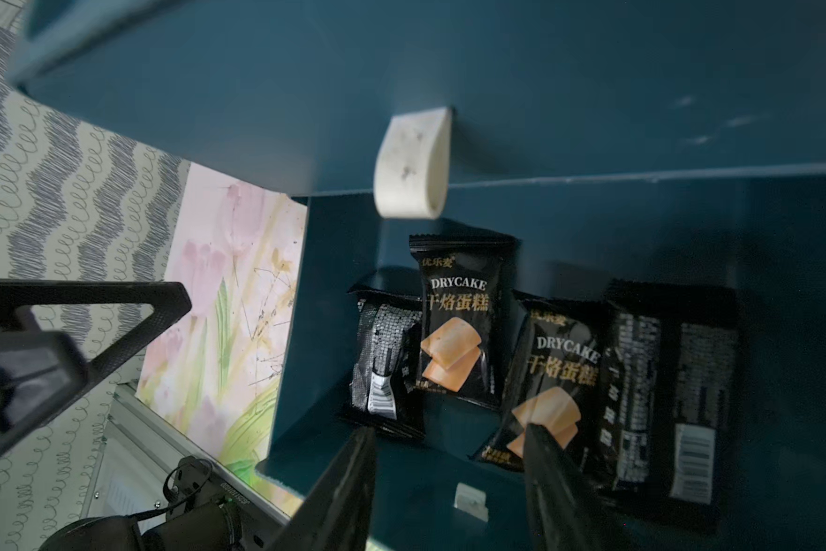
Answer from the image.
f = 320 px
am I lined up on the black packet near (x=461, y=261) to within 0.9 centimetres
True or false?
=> false
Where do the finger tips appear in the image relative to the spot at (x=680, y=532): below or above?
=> above
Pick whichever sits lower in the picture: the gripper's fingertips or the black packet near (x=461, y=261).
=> the gripper's fingertips
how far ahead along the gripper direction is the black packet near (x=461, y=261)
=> about 7.8 centimetres
